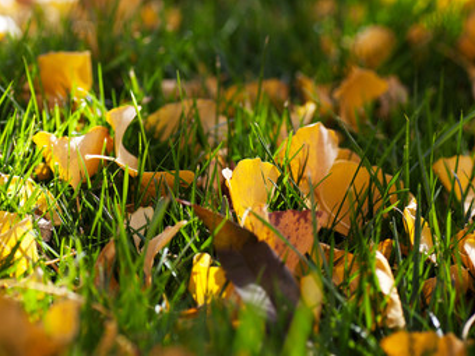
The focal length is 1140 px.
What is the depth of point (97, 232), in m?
0.565
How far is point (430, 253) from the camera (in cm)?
52.2
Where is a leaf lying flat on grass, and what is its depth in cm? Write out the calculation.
Location: (252, 265)
Opposite edges: (183, 201), (292, 314)
Apparent span = sqrt((292 - 183)^2 + (314 - 201)^2) = 157 px
Physical span ≈ 6.9 cm
Distance = focal length * physical span / apparent span = 1140 * 6.9 / 157 = 50.1 cm
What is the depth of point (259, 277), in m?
0.494
